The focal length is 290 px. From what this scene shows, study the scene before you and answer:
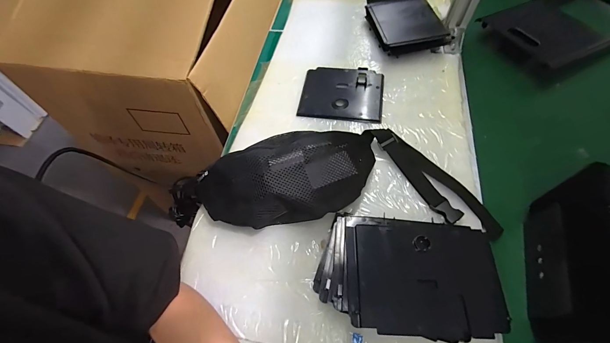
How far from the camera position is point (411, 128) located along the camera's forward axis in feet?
1.71

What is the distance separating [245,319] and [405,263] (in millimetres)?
218

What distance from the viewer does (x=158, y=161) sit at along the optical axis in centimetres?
68.5

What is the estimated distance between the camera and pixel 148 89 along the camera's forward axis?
491 mm

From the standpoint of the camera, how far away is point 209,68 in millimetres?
489

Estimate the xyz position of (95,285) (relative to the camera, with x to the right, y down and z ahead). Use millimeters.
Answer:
(-186, 101, 255)

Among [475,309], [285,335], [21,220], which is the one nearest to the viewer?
[21,220]

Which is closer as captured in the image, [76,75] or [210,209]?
[210,209]

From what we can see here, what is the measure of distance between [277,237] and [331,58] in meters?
0.40

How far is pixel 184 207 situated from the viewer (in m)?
0.52

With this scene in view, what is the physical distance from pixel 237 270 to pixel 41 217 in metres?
0.25

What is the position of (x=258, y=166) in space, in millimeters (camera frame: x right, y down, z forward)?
(-63, -7, 392)

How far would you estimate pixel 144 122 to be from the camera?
1.875 feet

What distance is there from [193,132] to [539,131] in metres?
0.67

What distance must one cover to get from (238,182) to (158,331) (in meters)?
0.20

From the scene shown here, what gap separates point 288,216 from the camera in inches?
16.33

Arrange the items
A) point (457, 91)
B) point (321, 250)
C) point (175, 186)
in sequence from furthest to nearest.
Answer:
1. point (457, 91)
2. point (175, 186)
3. point (321, 250)

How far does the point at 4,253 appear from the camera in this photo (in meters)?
0.18

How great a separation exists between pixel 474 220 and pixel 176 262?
407mm

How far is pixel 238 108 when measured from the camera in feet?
1.88

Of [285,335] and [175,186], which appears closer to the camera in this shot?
[285,335]

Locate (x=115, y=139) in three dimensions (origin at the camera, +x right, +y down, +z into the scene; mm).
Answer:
(-421, -71, 639)

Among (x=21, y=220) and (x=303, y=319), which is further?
(x=303, y=319)
